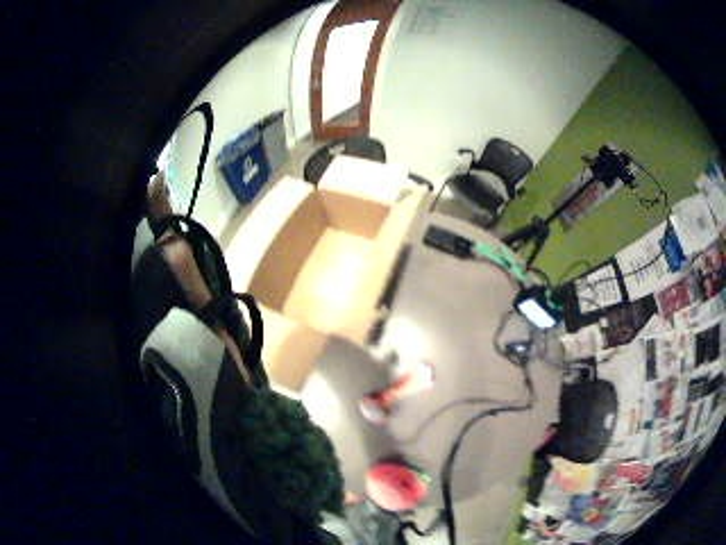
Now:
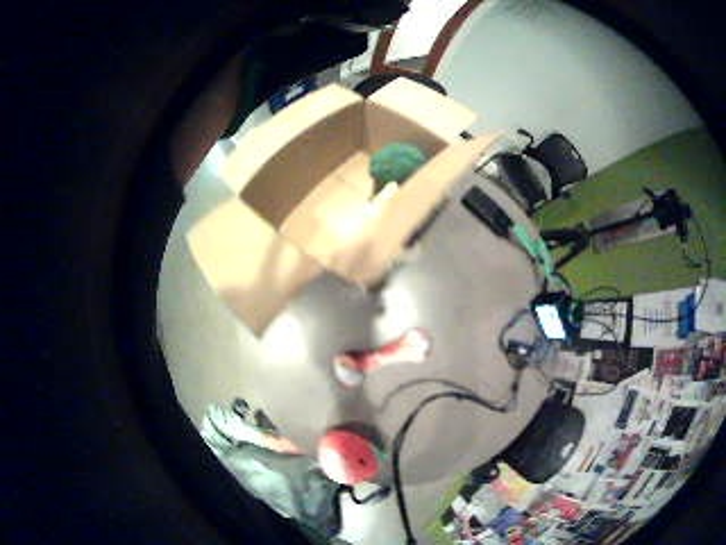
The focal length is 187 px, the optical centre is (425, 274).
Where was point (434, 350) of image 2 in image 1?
[438, 373]
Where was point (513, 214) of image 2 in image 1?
[471, 235]
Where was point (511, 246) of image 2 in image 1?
[478, 263]
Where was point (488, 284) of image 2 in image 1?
[469, 303]
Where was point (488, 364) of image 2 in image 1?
[493, 371]
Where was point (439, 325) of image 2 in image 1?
[437, 351]
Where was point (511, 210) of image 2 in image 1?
[469, 232]
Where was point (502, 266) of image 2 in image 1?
[477, 283]
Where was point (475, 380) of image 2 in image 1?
[487, 388]
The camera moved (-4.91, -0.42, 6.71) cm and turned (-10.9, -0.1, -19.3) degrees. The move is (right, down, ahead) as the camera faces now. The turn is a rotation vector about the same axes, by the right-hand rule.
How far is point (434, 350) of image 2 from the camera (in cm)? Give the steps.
In image 1: (438, 373)
Lens distortion: too large to triangulate
Depth by eye ~ 35.2 cm
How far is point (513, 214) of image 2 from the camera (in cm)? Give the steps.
In image 1: (471, 235)
Lens distortion: too large to triangulate
Depth by eye ~ 49.7 cm
